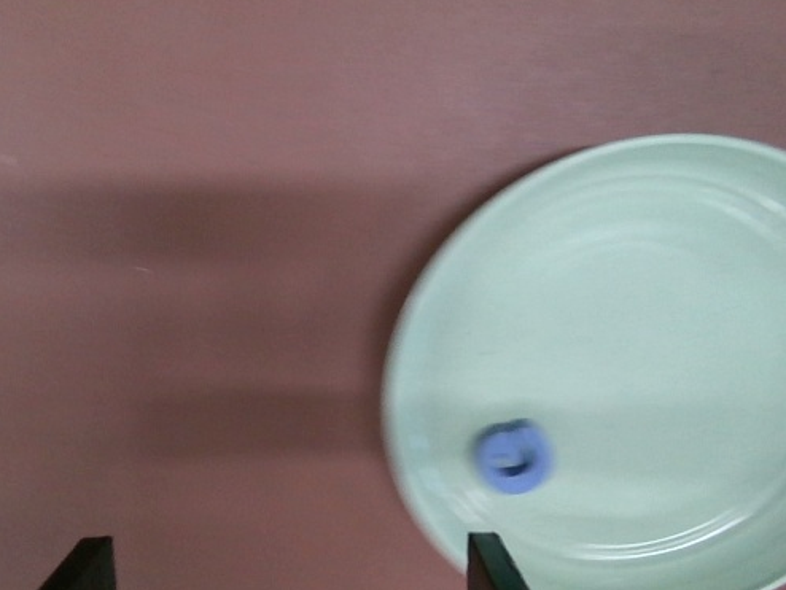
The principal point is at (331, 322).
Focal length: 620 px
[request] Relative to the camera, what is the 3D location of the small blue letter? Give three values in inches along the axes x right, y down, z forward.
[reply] 3.0, 2.2, 10.1
